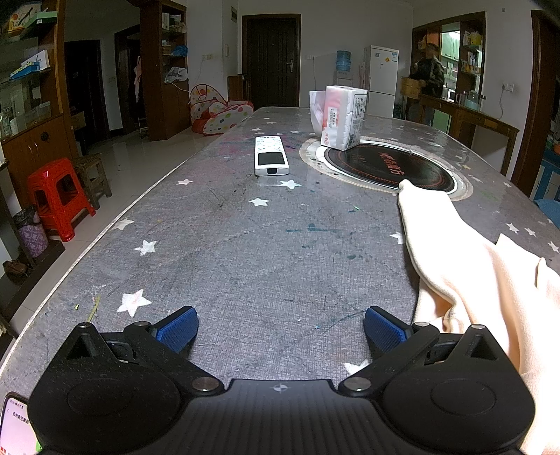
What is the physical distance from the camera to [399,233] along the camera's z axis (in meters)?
0.23

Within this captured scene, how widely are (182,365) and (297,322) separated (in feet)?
0.32

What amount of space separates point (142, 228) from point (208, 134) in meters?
3.24

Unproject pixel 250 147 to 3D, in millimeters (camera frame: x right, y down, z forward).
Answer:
(-58, -180, 450)

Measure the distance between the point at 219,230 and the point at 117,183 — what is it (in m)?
2.32

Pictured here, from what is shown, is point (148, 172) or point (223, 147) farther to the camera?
point (148, 172)

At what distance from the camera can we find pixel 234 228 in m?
0.24

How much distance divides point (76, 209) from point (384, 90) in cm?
445.5

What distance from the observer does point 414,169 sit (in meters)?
0.40

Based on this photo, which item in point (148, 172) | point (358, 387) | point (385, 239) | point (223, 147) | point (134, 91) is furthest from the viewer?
point (134, 91)

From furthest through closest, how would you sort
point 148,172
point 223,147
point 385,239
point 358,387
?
point 148,172
point 223,147
point 385,239
point 358,387

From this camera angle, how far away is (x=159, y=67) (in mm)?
2571

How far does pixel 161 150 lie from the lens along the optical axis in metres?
2.68

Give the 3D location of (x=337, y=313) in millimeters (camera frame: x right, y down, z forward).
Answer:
(36, 43, 161)

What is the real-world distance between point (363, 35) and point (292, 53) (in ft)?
4.37

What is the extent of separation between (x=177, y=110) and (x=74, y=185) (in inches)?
96.17

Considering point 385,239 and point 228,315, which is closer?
point 228,315

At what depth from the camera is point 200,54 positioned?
3045mm

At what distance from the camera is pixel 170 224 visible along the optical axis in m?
0.24

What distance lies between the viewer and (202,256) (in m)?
0.20

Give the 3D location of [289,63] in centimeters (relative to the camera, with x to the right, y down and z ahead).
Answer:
(13.0, -321.9, 376.8)

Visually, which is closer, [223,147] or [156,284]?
[156,284]

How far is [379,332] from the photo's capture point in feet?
0.39
